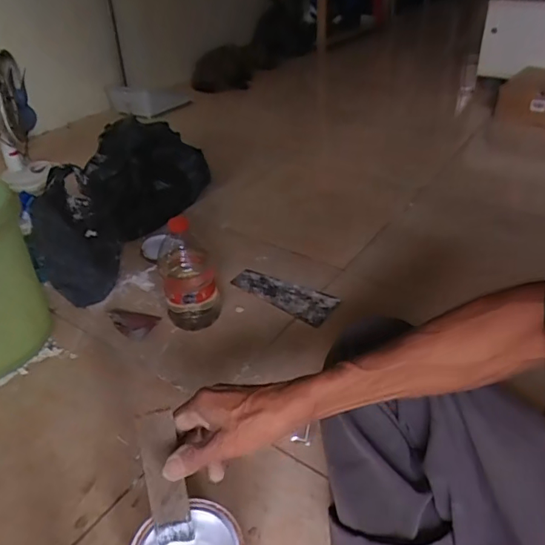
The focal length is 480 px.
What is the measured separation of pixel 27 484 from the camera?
618mm

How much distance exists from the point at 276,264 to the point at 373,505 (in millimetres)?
588

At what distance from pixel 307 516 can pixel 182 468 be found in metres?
0.238

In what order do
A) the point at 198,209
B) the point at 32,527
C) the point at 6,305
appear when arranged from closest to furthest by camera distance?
the point at 32,527
the point at 6,305
the point at 198,209

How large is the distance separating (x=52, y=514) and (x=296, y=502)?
0.297 metres

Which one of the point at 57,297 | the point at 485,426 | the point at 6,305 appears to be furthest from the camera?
the point at 57,297

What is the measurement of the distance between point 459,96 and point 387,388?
2.023 metres

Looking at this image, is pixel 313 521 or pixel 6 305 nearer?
pixel 313 521

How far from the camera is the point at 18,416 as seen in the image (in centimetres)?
72.7

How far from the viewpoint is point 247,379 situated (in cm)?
77.1

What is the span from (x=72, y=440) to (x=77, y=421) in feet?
0.117

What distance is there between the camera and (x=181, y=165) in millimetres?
1264

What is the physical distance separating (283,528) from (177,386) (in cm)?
27.2

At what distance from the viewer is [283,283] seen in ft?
3.103

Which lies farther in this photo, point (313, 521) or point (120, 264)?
point (120, 264)

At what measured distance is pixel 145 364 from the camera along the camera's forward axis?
790mm

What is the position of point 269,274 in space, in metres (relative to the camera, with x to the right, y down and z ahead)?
(-0.007, 0.004, 0.970)

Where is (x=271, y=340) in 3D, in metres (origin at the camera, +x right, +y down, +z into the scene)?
(-0.002, 0.114, 0.812)

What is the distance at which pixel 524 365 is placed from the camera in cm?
40.5

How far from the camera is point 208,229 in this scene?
1.160 metres

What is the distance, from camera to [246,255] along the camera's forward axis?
101.2 centimetres

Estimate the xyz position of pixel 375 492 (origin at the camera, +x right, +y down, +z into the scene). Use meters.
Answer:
(0.097, 0.207, 0.455)

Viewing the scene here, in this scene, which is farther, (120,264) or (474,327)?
(120,264)
